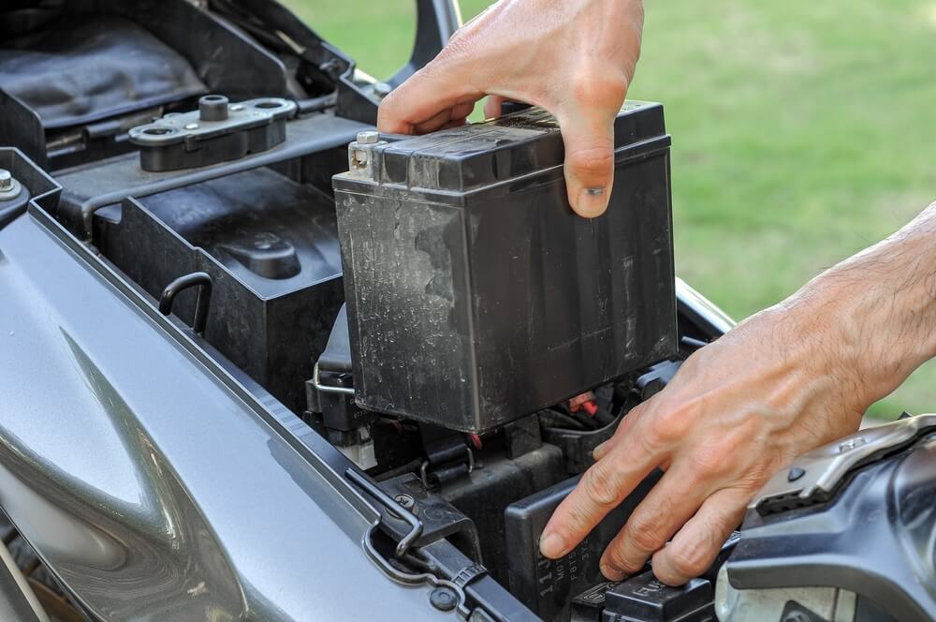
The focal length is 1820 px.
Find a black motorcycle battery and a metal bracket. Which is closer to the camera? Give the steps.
Black motorcycle battery: pixel (502, 268), depth ≈ 85.2 cm
Metal bracket: pixel (212, 132), depth ≈ 103.2 cm
Depths: 85.2 < 103.2
Answer: black motorcycle battery
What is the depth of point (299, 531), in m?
0.83
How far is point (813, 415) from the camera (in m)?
0.89
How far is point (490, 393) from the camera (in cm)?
86.0
